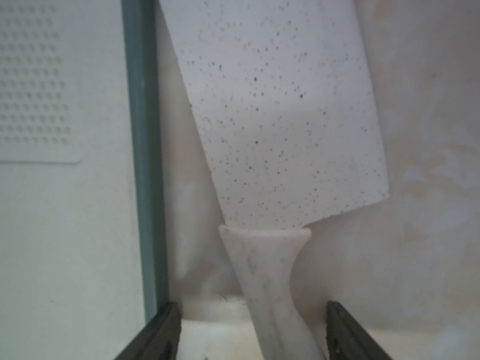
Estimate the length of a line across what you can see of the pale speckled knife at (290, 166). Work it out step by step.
True size: about 6.7 cm
Edges: (215, 186), (382, 143)
Size in the image = sqrt((382 - 215)^2 + (186 - 143)^2) = 172 px
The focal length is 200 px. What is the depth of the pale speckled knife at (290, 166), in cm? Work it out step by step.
Depth = focal length * true size / size in the image = 200 * 6.7 / 172 = 7.8 cm
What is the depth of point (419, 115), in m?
0.08
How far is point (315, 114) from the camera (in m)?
0.08
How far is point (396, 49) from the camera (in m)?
0.08
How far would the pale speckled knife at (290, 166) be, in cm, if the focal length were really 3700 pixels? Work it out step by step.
Depth = focal length * true size / size in the image = 3700 * 6.7 / 172 = 144.1 cm
